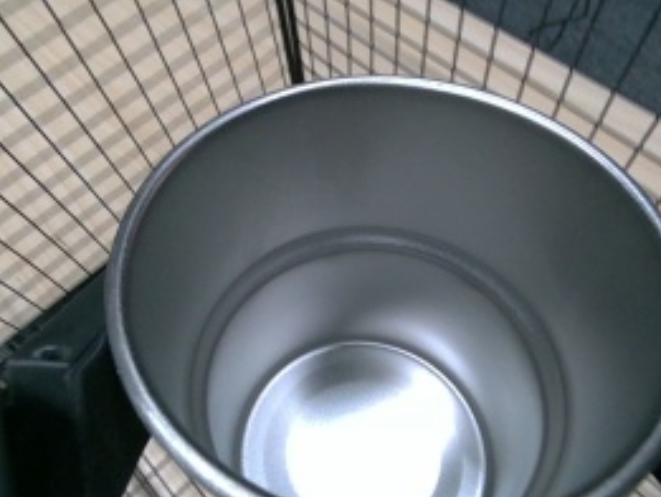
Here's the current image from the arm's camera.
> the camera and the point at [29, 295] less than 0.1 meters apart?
No.
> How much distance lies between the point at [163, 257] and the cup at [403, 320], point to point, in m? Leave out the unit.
0.059
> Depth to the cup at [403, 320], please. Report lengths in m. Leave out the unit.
0.119
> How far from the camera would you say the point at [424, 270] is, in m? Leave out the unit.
0.111
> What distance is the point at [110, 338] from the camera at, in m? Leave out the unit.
0.060
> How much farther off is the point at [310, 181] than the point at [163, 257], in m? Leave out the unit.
0.020
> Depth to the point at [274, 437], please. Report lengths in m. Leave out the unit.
0.111
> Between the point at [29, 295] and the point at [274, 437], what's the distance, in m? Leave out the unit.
0.198
